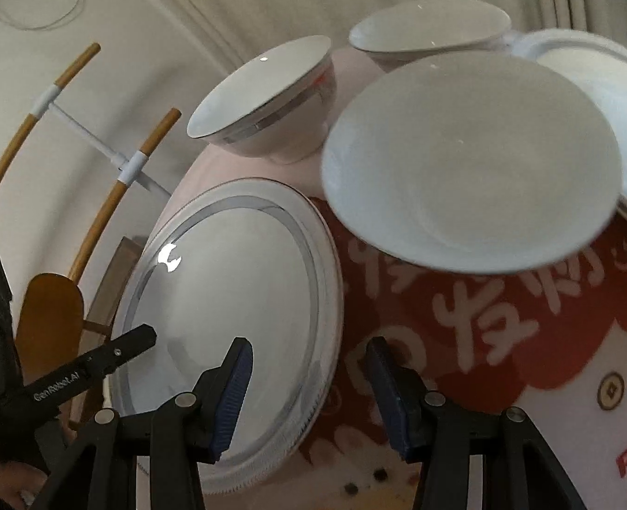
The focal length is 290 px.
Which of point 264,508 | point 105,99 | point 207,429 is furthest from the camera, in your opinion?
point 105,99

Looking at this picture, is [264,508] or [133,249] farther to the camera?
[133,249]

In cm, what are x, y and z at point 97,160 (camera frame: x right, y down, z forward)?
(-95.0, -43.2, 95.6)

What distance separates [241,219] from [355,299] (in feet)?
0.352

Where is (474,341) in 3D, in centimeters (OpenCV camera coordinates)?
(7.4, 3.9, 11.2)

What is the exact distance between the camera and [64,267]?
3.008 ft

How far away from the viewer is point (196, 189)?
30.5 cm

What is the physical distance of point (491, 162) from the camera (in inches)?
5.50

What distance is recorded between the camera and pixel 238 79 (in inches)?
9.06

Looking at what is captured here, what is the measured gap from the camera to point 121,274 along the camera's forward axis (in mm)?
966

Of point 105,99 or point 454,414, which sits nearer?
point 454,414

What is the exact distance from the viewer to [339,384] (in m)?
0.137

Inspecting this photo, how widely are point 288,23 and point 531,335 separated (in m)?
1.222

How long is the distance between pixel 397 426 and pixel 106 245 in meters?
1.433

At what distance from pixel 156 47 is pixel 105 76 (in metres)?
0.309

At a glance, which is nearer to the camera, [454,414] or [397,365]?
[454,414]

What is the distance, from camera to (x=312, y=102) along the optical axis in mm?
175

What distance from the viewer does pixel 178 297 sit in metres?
0.220

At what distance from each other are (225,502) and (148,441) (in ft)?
0.424

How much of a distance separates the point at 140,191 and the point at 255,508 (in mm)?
1409

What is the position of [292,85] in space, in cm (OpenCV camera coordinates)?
(-1.2, -10.7, 15.8)

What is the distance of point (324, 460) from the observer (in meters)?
0.119

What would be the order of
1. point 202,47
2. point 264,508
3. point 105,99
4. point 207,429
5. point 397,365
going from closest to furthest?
point 207,429
point 397,365
point 264,508
point 105,99
point 202,47
